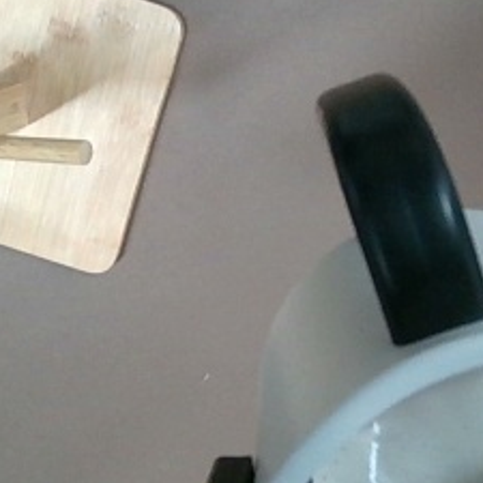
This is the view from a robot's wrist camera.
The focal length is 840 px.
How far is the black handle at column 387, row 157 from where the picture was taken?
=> 114 millimeters
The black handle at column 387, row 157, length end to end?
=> 38 millimeters
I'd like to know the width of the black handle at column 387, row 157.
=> 15 millimeters
